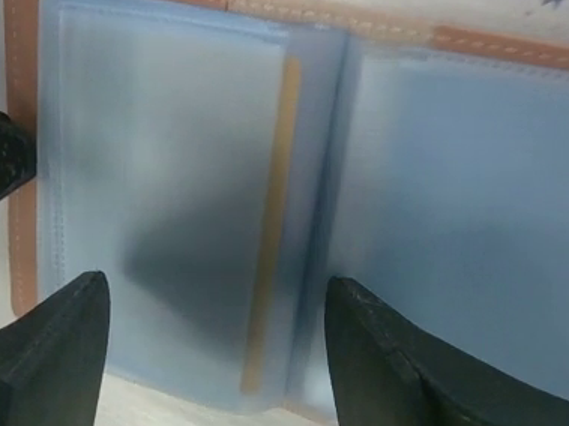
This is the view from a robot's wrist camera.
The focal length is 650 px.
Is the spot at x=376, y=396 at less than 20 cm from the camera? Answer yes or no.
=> Yes.
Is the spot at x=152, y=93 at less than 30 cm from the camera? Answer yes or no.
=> Yes.
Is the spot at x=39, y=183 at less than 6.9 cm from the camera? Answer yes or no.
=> No.
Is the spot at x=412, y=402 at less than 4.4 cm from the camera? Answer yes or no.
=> No.
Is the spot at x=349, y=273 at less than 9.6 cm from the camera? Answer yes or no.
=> No.
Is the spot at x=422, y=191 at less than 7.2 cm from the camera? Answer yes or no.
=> No.
